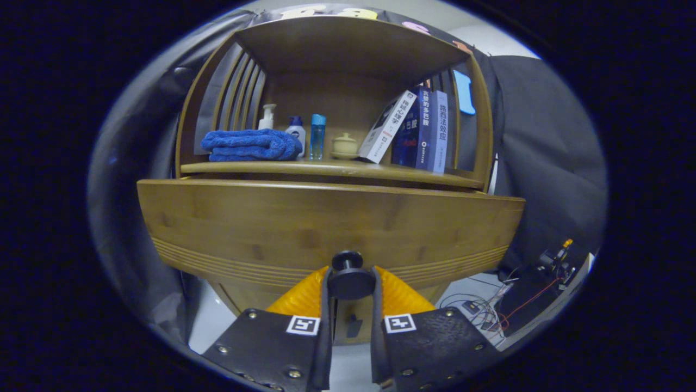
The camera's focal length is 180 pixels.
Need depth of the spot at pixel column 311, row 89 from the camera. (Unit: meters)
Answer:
approximately 0.474 meters
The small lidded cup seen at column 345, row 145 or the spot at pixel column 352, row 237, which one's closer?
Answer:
the spot at pixel column 352, row 237
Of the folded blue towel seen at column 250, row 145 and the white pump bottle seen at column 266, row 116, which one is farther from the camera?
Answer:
the white pump bottle
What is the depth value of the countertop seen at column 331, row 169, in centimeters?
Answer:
approximately 22.1 centimeters
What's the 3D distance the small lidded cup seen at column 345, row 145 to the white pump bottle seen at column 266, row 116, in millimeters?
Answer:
approximately 255 millimeters
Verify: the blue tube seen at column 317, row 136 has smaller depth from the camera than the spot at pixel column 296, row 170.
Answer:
no
